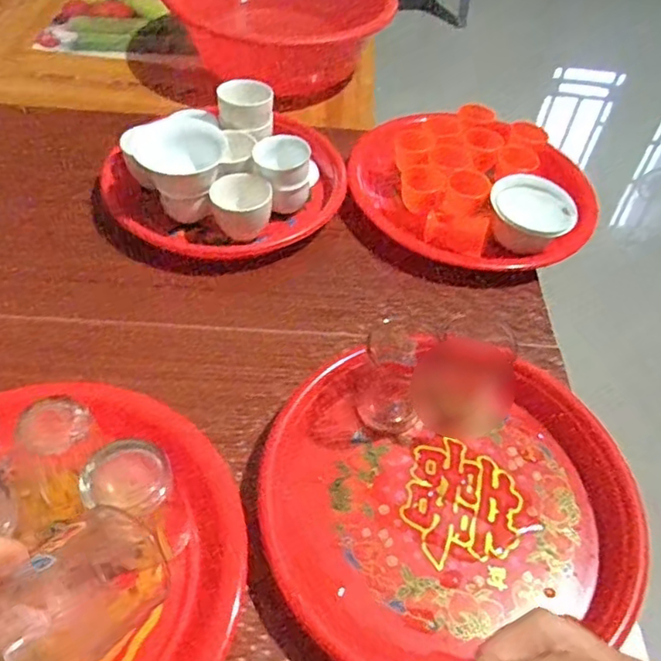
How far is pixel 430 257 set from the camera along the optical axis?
57.1cm

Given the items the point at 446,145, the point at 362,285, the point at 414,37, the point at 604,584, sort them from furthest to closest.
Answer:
the point at 414,37, the point at 446,145, the point at 362,285, the point at 604,584

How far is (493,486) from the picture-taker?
446 millimetres

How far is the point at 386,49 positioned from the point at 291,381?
1.475 meters

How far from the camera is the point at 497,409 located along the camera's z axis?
1.595 ft

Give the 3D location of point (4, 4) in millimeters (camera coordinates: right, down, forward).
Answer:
(-516, -517, 953)

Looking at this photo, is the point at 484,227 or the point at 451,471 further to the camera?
the point at 484,227

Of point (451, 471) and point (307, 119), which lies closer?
point (451, 471)

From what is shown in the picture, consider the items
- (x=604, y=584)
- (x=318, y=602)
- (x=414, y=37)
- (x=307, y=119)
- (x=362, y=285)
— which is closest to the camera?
(x=318, y=602)

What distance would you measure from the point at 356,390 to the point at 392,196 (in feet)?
0.745

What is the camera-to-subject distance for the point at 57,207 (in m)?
0.607

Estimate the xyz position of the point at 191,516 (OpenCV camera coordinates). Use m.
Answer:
(-0.092, 0.123, 0.406)

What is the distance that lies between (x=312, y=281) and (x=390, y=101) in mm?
1354

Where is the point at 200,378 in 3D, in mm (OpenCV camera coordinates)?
(-107, 39, 504)

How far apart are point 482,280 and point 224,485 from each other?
303mm

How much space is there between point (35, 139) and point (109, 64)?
25.5cm

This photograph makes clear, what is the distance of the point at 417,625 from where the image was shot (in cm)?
38.2

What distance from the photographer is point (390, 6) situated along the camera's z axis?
2.644 ft

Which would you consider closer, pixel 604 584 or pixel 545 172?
pixel 604 584

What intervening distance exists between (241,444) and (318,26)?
0.634 metres

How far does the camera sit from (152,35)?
902mm

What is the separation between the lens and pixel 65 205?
60.9 centimetres

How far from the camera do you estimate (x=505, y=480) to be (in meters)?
0.450
